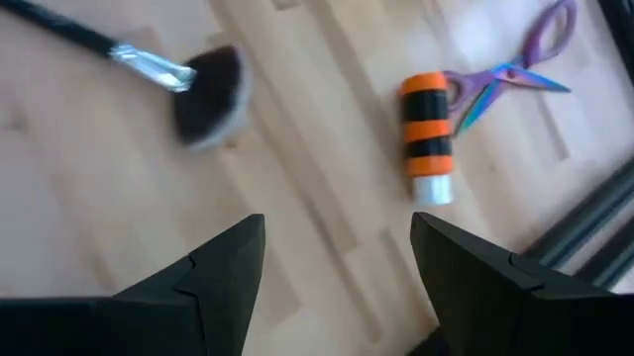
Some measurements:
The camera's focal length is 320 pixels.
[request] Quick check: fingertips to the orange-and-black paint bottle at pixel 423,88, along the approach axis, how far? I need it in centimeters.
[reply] It's 15.4cm.
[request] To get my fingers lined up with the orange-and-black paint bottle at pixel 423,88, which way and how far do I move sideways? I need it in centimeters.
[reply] Probably 7.0cm to the right.
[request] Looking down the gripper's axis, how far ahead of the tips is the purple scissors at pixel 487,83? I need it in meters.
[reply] Roughly 0.210m ahead of the tips.
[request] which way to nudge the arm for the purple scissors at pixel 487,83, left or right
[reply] My answer: right.
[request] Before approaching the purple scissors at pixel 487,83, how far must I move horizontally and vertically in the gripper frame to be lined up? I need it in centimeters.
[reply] Move the gripper 14.7cm to the right and 3.2cm up.
